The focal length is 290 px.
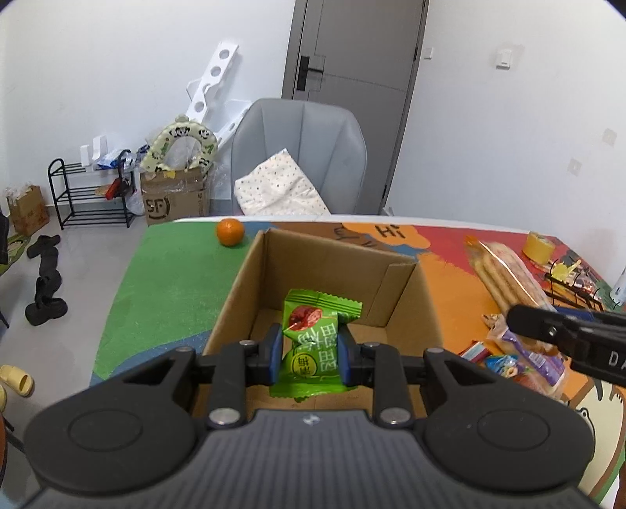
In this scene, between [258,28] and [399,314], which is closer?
[399,314]

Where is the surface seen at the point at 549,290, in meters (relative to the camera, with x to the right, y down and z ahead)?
(0.496, 0.059, 0.454)

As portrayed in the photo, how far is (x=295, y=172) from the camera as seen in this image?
97.9cm

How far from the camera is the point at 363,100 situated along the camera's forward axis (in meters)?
1.72

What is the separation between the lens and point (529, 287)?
0.15 metres

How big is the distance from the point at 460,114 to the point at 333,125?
0.86 metres

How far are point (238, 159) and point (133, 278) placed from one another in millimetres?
688

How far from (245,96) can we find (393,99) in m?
1.00

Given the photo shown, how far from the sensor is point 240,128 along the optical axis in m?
0.90

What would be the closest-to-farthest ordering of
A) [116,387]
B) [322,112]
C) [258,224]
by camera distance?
[116,387], [258,224], [322,112]

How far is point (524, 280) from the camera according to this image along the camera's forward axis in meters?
0.16

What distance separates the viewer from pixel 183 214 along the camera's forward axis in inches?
63.94

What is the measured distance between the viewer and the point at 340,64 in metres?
1.55

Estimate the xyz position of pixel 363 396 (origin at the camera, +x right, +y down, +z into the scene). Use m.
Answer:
(0.049, 0.125, 0.249)

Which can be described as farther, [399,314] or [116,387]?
[399,314]

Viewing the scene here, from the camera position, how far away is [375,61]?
155.8 cm

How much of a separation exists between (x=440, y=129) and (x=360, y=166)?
2.959 feet

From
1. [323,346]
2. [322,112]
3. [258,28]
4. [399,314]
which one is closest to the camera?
[323,346]

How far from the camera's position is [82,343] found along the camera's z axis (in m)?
0.97

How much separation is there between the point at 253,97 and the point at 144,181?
0.84 m

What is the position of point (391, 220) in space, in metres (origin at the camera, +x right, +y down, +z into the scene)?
(0.165, -0.086, 0.583)

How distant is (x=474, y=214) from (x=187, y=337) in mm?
1394

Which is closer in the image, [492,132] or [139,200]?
[492,132]
